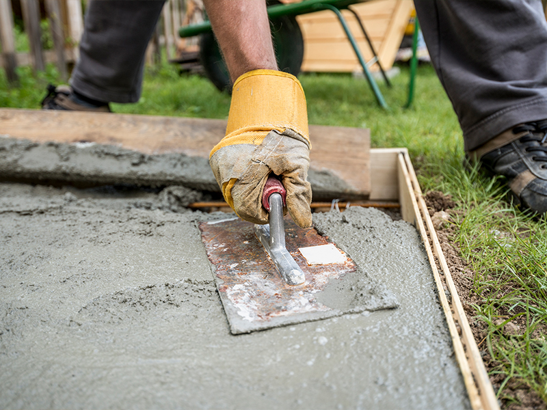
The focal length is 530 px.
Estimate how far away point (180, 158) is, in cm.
97.2
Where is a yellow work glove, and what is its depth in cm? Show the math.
Location: (265, 146)
Opposite edges: (262, 223), (267, 70)
Span in the image = √((267 - 262)² + (223 - 70)²) = 153 px
Physical span ≈ 20.1 cm
Distance = focal length × physical span / span in the image = 530 × 20.1 / 153 = 69.6 cm
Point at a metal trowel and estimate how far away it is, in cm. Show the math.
Location: (273, 268)
Opposite edges: (199, 225), (342, 311)
Span in the image = √((342 - 199)² + (311 - 225)²) = 167 px
Physical span ≈ 21.5 cm
Distance = focal length × physical span / span in the image = 530 × 21.5 / 167 = 68.2 cm
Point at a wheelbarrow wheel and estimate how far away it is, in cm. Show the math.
Location: (280, 45)
Opposite edges: (202, 65), (302, 39)
Span in the image = √((302 - 202)² + (65 - 39)²) = 103 px
Physical span ≈ 30.3 cm
Distance = focal length × physical span / span in the image = 530 × 30.3 / 103 = 155.9 cm
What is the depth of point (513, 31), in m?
0.865
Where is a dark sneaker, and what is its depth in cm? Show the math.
Location: (70, 100)
Opposite edges: (46, 96), (111, 111)
Span in the image = √((111 - 46)² + (111 - 96)²) = 67 px
Physical span ≈ 15.0 cm
Distance = focal length × physical span / span in the image = 530 × 15.0 / 67 = 118.7 cm
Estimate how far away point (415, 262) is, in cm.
70.2
